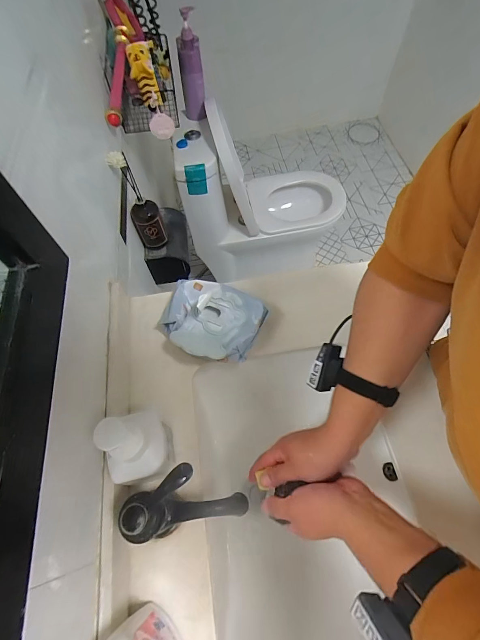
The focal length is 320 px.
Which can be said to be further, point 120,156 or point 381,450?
point 120,156

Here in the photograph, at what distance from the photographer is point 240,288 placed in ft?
2.178

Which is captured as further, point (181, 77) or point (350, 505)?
point (181, 77)

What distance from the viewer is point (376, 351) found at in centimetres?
40.7

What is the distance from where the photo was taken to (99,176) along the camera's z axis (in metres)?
1.064

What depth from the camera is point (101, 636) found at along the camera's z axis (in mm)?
367

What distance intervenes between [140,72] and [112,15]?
224 mm

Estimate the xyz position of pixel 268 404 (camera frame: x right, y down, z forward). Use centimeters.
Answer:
(5.6, 16.2, 62.7)

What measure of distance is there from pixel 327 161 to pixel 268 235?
1372 mm

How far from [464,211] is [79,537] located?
21.97 inches

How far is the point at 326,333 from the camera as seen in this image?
60.3 centimetres

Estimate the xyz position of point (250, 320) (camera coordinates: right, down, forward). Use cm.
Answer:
(1.9, 0.0, 58.8)

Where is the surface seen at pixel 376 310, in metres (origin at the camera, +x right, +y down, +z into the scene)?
(0.169, -0.011, 0.402)

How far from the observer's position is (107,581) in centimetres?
39.3

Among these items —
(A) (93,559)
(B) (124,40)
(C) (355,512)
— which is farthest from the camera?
(B) (124,40)

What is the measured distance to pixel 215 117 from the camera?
3.866 feet

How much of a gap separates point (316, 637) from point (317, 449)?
0.285 m

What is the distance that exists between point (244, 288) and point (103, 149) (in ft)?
2.251

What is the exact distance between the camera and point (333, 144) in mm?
2484

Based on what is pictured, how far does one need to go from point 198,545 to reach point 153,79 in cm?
110.3

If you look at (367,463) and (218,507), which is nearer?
(218,507)

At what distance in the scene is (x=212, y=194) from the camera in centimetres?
120.0

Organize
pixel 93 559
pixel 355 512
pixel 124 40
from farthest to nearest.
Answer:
pixel 124 40 → pixel 93 559 → pixel 355 512
